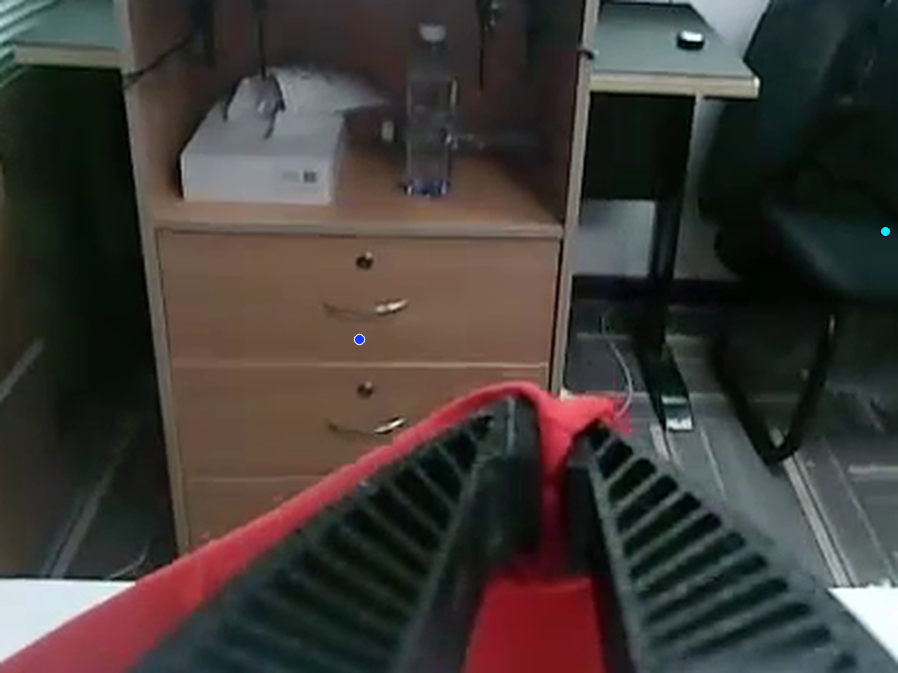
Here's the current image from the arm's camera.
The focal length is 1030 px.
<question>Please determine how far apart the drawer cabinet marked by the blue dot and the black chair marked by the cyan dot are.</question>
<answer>1.07 metres.</answer>
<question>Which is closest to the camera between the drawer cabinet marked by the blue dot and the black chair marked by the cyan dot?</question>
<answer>The drawer cabinet.</answer>
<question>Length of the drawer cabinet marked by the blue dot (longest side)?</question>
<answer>0.53 metres.</answer>
